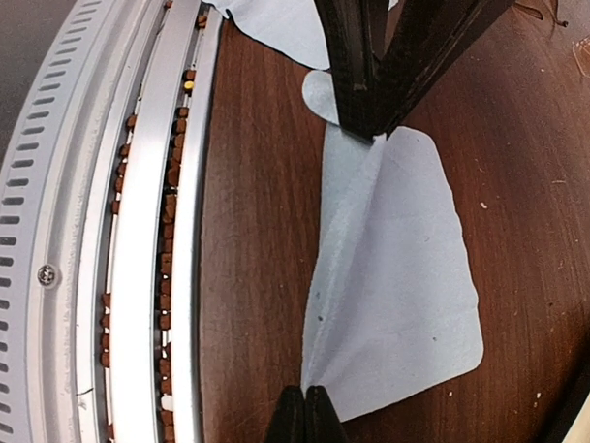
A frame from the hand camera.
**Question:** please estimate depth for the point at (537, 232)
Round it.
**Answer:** 17 centimetres

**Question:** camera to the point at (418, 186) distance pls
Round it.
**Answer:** 17 centimetres

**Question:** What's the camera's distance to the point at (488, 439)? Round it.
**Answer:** 13 centimetres

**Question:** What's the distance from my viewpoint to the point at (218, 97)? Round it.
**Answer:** 17 centimetres

